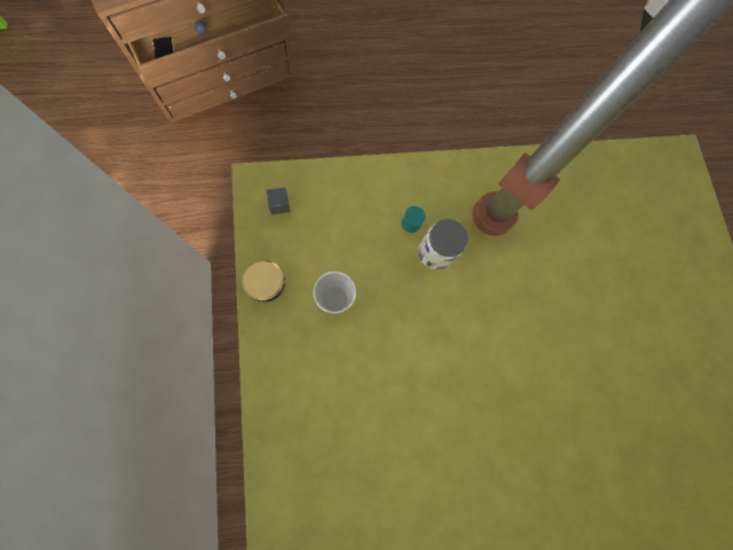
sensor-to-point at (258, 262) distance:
815 millimeters
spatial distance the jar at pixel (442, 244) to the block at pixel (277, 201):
361 millimeters
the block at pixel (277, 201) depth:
843 millimeters
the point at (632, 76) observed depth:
520 millimeters
